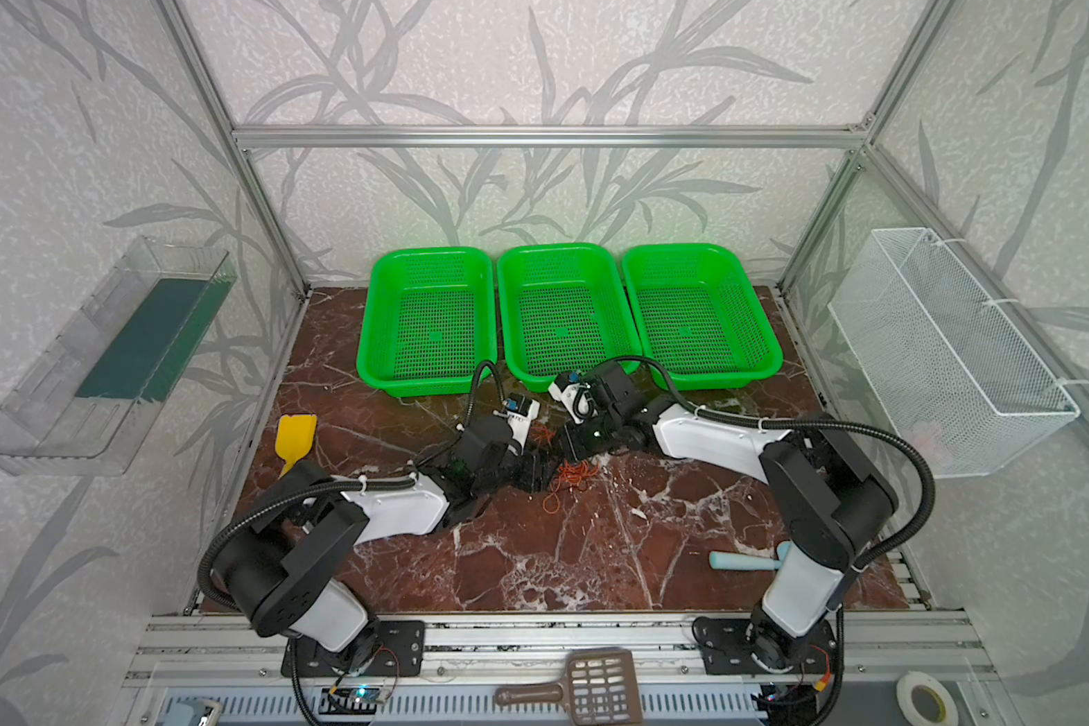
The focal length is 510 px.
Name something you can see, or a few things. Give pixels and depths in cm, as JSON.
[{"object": "orange cable", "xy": [593, 485], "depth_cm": 92.0}, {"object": "white wire mesh basket", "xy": [974, 408], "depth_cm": 62.1}, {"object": "white tape roll", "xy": [911, 679], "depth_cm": 71.9}, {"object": "brown slotted spatula", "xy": [599, 688], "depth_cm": 72.5}, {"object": "aluminium rail base", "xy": [882, 650], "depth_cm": 76.8}]
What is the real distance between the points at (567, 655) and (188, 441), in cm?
71.5
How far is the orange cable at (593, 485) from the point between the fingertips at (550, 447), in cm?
10.4
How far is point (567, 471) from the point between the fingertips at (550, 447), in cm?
5.1
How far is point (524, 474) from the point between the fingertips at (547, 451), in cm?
10.5
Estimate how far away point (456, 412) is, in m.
1.022
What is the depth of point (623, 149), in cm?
101.6
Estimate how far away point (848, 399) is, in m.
1.075
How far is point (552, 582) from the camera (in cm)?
81.7
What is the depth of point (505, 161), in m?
1.030
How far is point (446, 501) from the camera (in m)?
0.641
